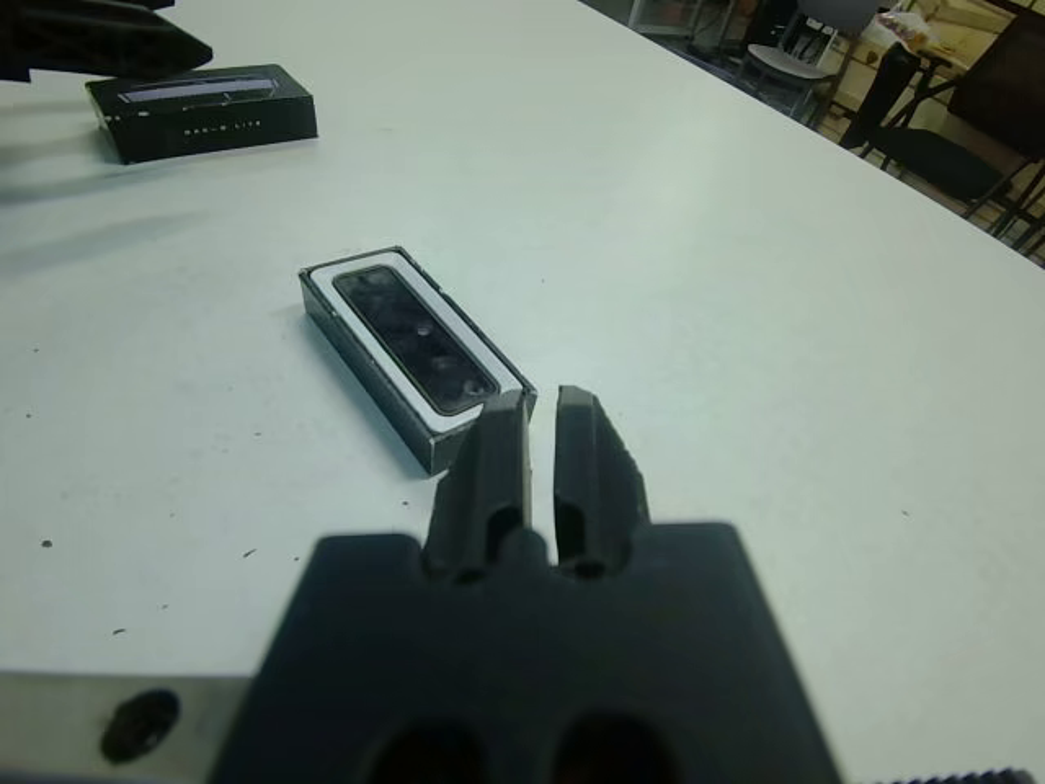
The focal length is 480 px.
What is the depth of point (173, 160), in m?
0.272
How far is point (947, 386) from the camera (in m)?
0.282
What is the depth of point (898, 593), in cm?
18.8
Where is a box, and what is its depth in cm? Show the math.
Pixel: (213, 110)
Edges: (101, 124), (310, 96)
Size in pixels = √((310 - 101)² + (124 - 96)²) = 211 px
Physical size ≈ 11.0 cm
Depth = focal length × physical size / size in pixels = 480 × 11.0 / 211 = 25.0 cm
